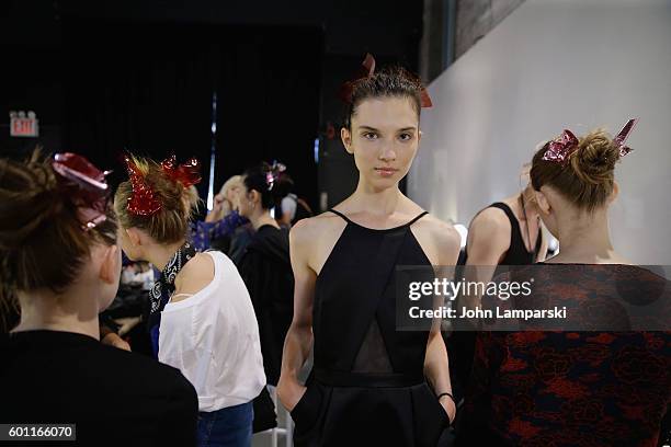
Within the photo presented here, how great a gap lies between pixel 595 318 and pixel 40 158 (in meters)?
1.13

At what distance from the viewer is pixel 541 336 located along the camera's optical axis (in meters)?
1.30

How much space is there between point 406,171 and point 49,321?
0.84 m

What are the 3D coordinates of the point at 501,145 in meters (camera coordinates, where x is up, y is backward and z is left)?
(0.45, -3.45, -0.95)

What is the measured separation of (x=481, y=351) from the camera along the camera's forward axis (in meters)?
1.40

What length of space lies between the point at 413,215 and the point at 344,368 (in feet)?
1.30

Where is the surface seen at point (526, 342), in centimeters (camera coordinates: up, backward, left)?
(-26, -130, -41)

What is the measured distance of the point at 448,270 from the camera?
147 cm

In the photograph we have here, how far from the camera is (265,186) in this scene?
9.11ft

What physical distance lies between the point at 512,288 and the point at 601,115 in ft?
3.56

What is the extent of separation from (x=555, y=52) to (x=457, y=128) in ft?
4.79

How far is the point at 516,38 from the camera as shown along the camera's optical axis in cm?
321

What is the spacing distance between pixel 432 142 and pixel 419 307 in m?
2.69

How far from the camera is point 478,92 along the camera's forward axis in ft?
12.8

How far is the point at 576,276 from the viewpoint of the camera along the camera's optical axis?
1297 mm

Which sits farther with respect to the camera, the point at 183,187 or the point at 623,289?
the point at 183,187

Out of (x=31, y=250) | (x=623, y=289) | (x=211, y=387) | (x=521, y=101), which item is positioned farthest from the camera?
(x=521, y=101)

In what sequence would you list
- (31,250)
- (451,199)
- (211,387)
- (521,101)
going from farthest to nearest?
(451,199) > (521,101) > (211,387) > (31,250)

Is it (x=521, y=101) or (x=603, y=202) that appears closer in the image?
(x=603, y=202)

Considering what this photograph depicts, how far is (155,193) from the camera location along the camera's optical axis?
1.58 meters

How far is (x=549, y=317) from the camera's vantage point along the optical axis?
1296 millimetres

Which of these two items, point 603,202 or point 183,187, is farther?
point 183,187

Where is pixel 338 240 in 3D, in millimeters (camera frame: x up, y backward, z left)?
(-40, -1419, -6)
